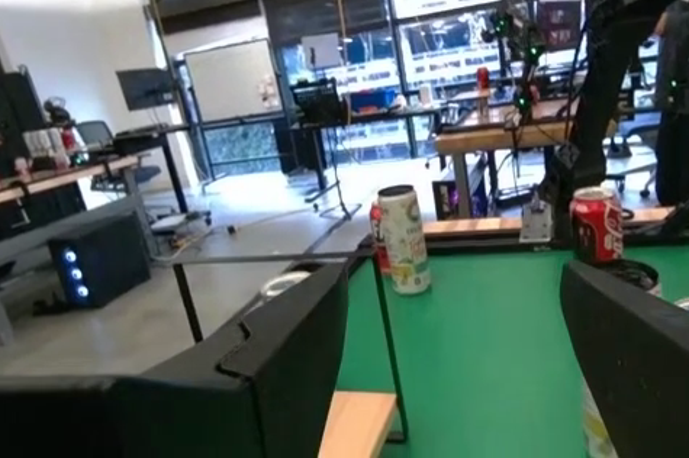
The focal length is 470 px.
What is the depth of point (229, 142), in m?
4.158
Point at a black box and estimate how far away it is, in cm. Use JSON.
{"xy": [97, 254], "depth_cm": 276.0}
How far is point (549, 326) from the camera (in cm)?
56.4
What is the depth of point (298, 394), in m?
0.074
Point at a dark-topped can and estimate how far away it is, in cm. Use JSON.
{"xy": [595, 205], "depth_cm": 60.0}
